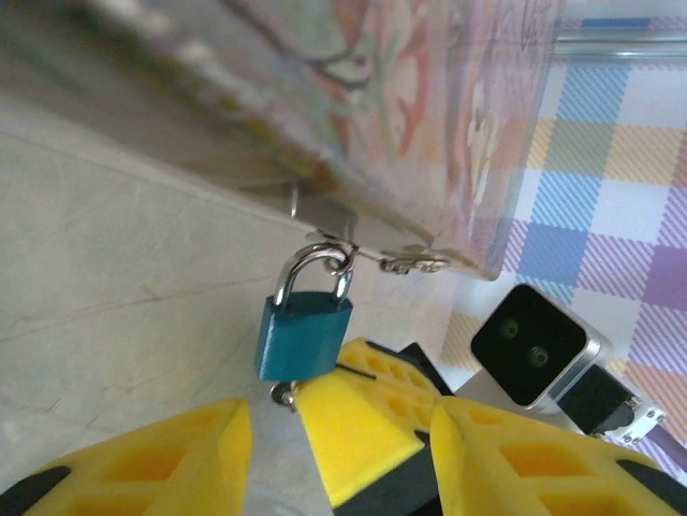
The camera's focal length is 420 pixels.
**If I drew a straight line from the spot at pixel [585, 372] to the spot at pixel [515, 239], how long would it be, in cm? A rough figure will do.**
58cm

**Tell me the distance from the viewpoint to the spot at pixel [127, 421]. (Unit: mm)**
131mm

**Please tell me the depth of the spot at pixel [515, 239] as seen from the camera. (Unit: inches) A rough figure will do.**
27in

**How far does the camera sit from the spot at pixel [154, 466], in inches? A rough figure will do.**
3in

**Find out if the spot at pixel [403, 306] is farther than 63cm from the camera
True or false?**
false

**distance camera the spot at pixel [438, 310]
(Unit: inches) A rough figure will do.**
22in

